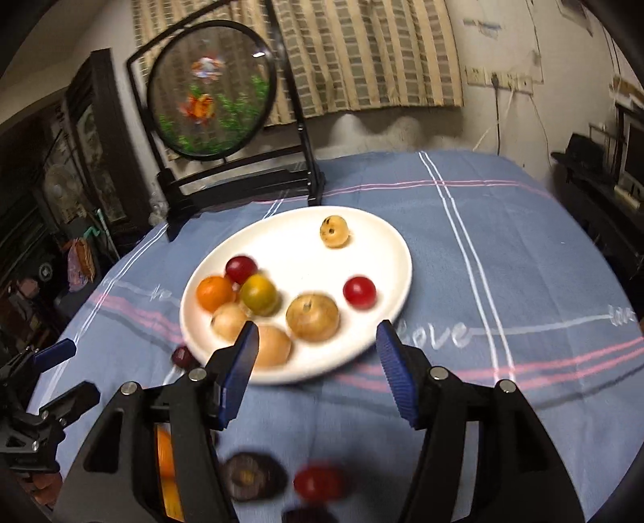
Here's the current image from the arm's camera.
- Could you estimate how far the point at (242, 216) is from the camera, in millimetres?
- around 458 mm
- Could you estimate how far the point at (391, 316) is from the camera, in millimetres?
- around 182 mm
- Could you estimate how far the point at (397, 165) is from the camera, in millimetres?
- around 462 mm
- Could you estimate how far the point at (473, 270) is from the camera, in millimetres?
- around 224 mm
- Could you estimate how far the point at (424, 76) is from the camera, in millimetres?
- around 633 mm
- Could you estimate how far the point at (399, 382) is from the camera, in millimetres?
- around 82 mm
